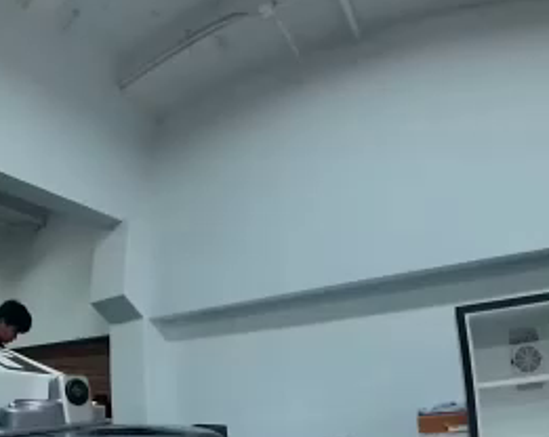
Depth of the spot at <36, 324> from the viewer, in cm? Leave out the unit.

294.5

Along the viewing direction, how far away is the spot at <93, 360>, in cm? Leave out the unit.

234.8

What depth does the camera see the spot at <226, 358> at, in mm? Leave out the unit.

1760

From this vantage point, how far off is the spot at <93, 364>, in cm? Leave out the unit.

233.4

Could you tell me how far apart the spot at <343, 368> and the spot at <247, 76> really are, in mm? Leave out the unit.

2168

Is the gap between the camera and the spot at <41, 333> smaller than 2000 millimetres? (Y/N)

N

